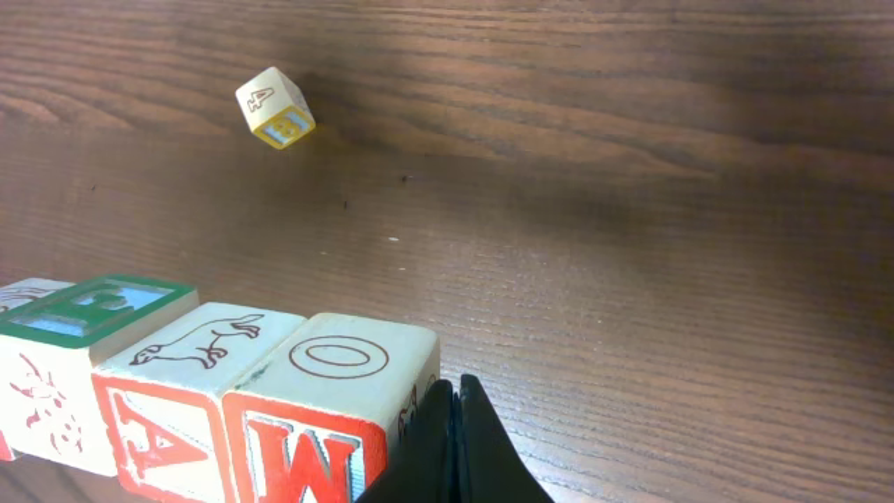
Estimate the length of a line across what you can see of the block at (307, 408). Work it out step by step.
True size ≈ 3.2 cm
Edge pixels: (224, 408), (414, 408)
Size in pixels = 414 − 224 = 190 px
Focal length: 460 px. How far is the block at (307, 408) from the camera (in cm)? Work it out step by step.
Depth = focal length × true size ÷ size in pixels = 460 × 3.2 ÷ 190 = 7.7 cm
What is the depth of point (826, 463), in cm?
18.9
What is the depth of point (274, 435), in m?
0.074
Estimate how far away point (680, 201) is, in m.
0.221
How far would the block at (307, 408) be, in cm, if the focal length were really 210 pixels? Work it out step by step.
Depth = focal length × true size ÷ size in pixels = 210 × 3.2 ÷ 190 = 3.5 cm
